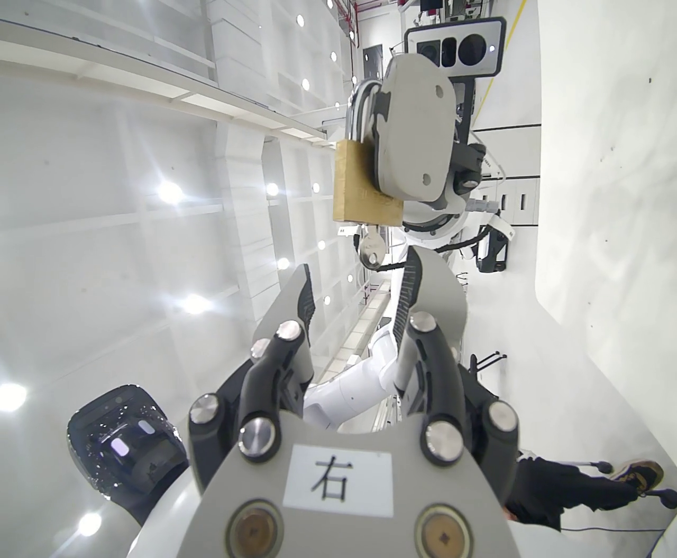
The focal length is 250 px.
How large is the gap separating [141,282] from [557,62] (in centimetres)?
504.0

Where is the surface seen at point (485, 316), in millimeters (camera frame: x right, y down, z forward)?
(2427, 879, 4532)

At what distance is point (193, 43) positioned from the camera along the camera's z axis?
3.53m

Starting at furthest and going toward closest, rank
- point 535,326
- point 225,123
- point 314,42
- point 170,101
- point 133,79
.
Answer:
point 314,42
point 225,123
point 170,101
point 133,79
point 535,326

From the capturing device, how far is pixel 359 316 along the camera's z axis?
302.95 inches

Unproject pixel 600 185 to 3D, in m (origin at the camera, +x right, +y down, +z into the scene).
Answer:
(0.296, -0.097, 0.290)

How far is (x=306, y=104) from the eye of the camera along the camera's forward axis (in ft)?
16.83

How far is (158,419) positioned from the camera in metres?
0.47

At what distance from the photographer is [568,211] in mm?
373

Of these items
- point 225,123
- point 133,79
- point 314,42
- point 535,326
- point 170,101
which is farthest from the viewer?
point 314,42

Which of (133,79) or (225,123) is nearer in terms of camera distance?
(133,79)

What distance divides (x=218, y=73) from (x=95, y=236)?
9.930 ft

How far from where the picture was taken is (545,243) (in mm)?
467

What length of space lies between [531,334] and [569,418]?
953 millimetres

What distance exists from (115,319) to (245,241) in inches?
91.91

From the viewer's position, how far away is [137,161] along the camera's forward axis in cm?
349.8

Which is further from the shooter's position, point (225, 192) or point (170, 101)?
point (225, 192)

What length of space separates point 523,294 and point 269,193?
4528 mm

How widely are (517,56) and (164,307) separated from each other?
6.14 meters

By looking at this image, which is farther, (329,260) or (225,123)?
(329,260)

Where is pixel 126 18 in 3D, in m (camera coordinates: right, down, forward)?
(-2.954, -3.246, 2.779)

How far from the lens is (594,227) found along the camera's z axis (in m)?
0.30

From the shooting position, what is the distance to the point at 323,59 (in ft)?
17.35
